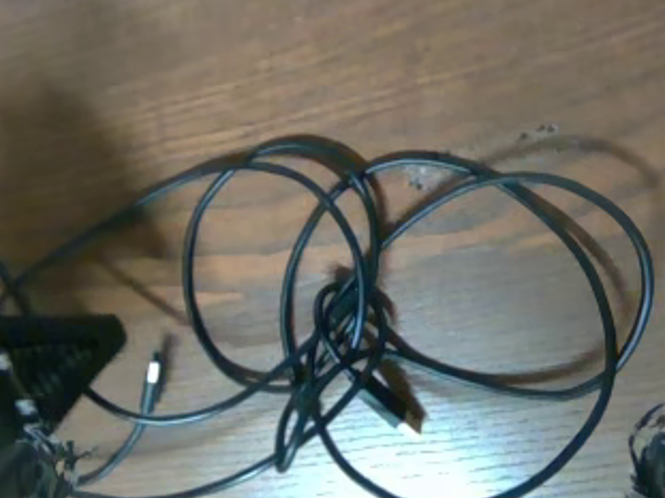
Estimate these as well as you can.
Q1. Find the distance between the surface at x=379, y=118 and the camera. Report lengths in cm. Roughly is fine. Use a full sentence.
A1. The surface at x=379, y=118 lies at roughly 34 cm from the camera.

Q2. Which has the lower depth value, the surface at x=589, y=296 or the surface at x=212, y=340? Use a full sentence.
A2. Weighing the surface at x=589, y=296 against the surface at x=212, y=340 for camera distance, the nearer is the surface at x=589, y=296.

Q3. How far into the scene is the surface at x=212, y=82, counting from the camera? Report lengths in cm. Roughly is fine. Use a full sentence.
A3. From the viewpoint of this photo, the surface at x=212, y=82 is 37 cm away.

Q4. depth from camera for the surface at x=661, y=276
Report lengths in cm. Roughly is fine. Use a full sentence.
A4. The surface at x=661, y=276 has a depth from the camera of 31 cm.

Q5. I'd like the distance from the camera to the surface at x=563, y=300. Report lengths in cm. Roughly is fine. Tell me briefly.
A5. The scene depth at the surface at x=563, y=300 is 32 cm.

